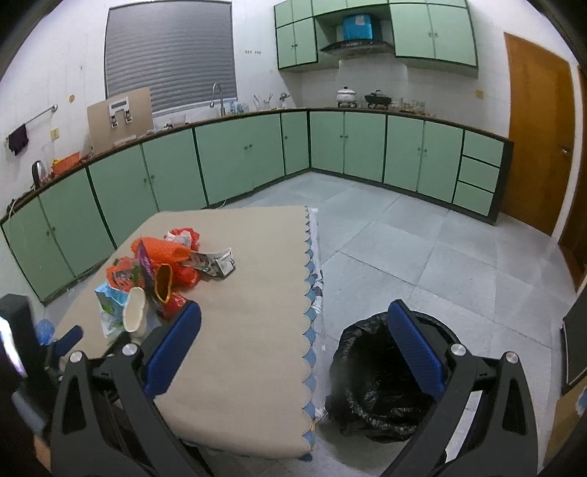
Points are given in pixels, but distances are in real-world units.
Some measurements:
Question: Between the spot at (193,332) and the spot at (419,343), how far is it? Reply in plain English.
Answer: The real-world distance between the spot at (419,343) and the spot at (193,332) is approximately 0.113 m.

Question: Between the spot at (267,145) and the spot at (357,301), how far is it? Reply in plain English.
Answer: The real-world distance between the spot at (357,301) and the spot at (267,145) is approximately 1.678 m.

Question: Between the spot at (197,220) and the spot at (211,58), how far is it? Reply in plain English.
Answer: The real-world distance between the spot at (211,58) and the spot at (197,220) is approximately 2.165 m.

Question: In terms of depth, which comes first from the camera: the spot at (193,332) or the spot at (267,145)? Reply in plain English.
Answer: When the spot at (193,332) and the spot at (267,145) are compared by distance to the camera, the closer is the spot at (193,332).

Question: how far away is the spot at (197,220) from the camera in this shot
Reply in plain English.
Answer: The distance between the lens and the spot at (197,220) is 0.607 m.

